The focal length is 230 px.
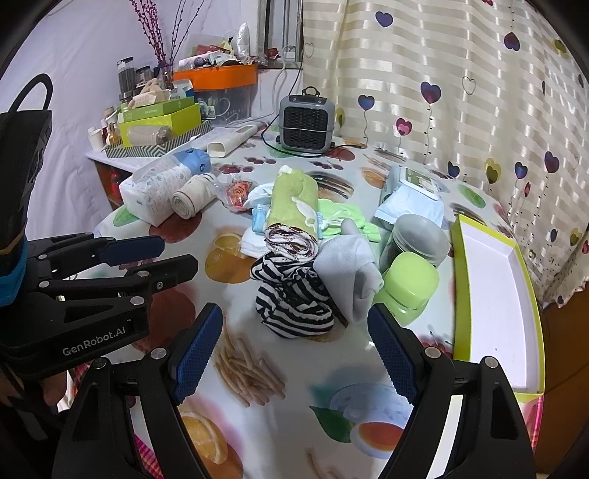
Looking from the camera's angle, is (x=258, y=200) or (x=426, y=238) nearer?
(x=426, y=238)

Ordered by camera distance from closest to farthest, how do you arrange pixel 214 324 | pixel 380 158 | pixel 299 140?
pixel 214 324
pixel 299 140
pixel 380 158

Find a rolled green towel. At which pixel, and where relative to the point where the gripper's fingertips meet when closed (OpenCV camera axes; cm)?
[293,210], offset (-0.1, -7.1, 7.9)

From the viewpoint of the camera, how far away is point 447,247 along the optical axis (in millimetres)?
204

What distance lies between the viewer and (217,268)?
0.246m

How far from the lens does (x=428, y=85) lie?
419 millimetres

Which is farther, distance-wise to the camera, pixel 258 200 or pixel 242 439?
pixel 258 200

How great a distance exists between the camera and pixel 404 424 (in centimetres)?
13.2

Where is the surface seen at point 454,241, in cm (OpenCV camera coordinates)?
(25.1, -0.9, 28.6)

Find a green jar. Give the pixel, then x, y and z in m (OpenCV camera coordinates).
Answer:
(408, 283), at (0.096, 0.030, 0.170)

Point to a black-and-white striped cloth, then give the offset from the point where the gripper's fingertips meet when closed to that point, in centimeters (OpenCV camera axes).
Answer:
(295, 295), offset (0.1, 0.5, 6.7)

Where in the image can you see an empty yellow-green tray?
[493, 295]

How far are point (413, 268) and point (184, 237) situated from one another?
0.272m

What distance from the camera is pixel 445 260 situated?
0.890 feet

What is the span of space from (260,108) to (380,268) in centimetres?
75.3

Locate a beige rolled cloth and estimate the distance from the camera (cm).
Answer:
[191,196], 28.1 cm

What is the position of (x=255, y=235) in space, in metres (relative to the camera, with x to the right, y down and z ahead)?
(-0.042, -0.014, 0.252)

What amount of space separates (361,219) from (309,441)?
0.917 ft

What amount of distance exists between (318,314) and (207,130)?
673 millimetres

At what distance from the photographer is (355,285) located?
0.604ft

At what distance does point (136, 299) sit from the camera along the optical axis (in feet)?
0.278

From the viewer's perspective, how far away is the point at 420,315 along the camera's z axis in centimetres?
21.2

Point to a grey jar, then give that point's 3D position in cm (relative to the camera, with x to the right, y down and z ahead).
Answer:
(420, 235), at (13.6, -1.2, 21.5)
